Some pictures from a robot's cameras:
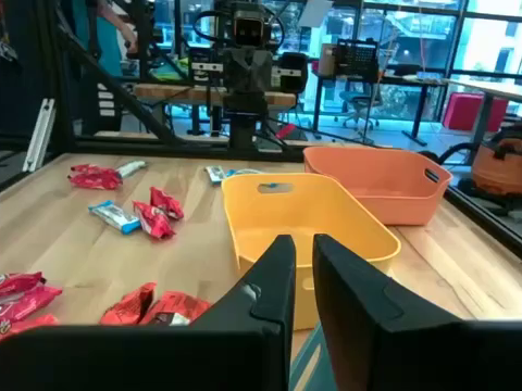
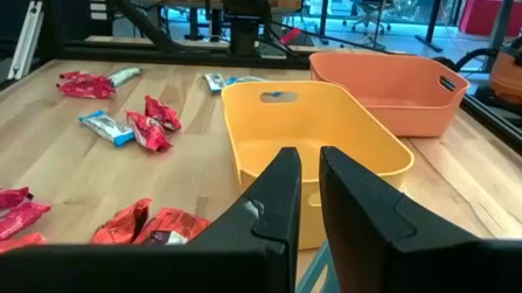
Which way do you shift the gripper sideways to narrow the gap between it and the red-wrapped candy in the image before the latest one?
Left.
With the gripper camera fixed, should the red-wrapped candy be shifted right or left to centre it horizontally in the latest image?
Right.
